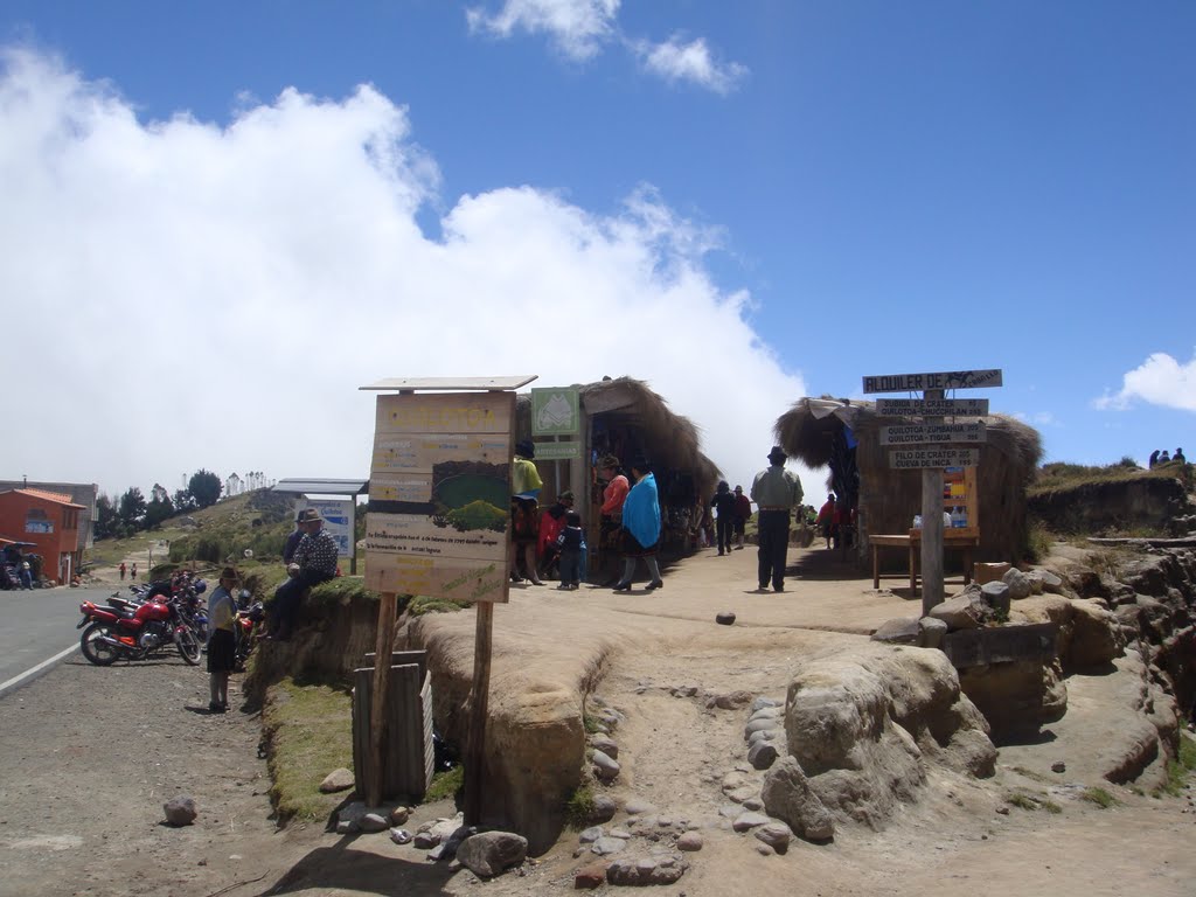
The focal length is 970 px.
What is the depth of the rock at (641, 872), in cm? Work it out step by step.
Opposite edges: (606, 873), (687, 868)
True size ≈ 37.6 cm
Size in pixels = √((687 − 606)² + (873 − 868)²) = 81 px
Distance = focal length × true size / size in pixels = 970 × 37.6 / 81 = 450.3 cm
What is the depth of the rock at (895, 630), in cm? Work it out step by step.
Opposite edges: (872, 633), (919, 633)
True size ≈ 37.5 cm
Size in pixels = 919 − 872 = 47 px
Distance = focal length × true size / size in pixels = 970 × 37.5 / 47 = 773.9 cm
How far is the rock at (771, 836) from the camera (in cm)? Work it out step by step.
Opposite edges: (756, 828), (787, 851)
True size ≈ 19.1 cm
Size in pixels = √((787 − 756)² + (851 − 828)²) = 39 px
Distance = focal length × true size / size in pixels = 970 × 19.1 / 39 = 475.1 cm
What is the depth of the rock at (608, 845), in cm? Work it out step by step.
Opposite edges: (590, 847), (626, 843)
True size ≈ 18.2 cm
Size in pixels = √((626 − 590)² + (847 − 843)²) = 36 px
Distance = focal length × true size / size in pixels = 970 × 18.2 / 36 = 490.4 cm
